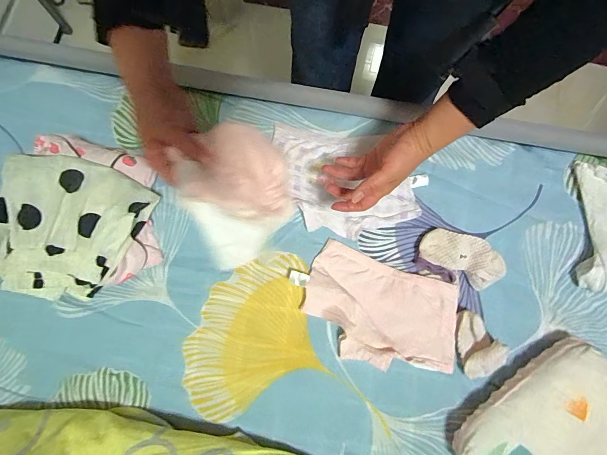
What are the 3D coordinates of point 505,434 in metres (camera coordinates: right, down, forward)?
(0.273, 0.280, 0.446)

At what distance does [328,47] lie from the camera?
1.860 feet

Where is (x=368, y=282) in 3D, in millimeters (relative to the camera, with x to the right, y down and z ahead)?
(107, 90, 537)

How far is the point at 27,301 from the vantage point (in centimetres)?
52.1

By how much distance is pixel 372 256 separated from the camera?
55.3 cm

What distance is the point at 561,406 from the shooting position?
0.449m

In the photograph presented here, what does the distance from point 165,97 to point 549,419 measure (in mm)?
629

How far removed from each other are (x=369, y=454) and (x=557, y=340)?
33.2 centimetres

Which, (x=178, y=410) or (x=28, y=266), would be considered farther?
(x=178, y=410)

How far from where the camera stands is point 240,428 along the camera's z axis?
49.1 centimetres

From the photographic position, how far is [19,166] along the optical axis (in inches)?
18.19

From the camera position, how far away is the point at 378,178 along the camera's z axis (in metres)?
0.388

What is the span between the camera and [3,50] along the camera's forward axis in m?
0.635

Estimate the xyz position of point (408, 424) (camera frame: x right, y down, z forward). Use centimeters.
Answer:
(16.1, 30.1, 50.3)

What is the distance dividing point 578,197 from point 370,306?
0.381 m

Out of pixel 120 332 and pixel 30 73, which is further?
pixel 30 73

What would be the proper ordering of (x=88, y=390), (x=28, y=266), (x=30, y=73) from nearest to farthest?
(x=28, y=266)
(x=88, y=390)
(x=30, y=73)

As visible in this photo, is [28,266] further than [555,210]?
No

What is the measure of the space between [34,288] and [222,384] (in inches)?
11.55

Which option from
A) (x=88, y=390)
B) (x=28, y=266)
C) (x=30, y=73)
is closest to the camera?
(x=28, y=266)

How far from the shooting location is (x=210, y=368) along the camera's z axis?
506 millimetres

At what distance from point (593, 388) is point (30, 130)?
96.9cm

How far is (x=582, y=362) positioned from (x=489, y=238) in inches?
8.21
